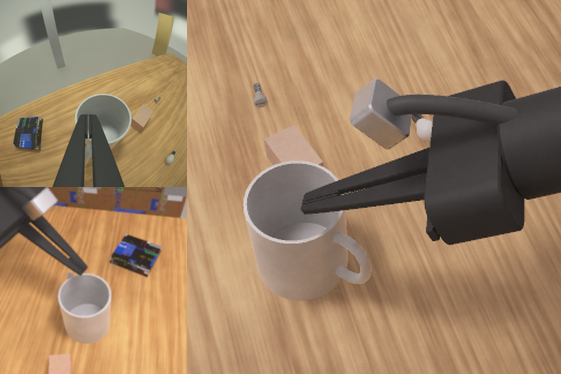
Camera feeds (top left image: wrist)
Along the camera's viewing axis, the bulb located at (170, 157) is 13.6 cm out.
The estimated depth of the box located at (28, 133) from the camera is 19.5 cm.
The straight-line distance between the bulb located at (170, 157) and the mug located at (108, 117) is 20.3 cm.
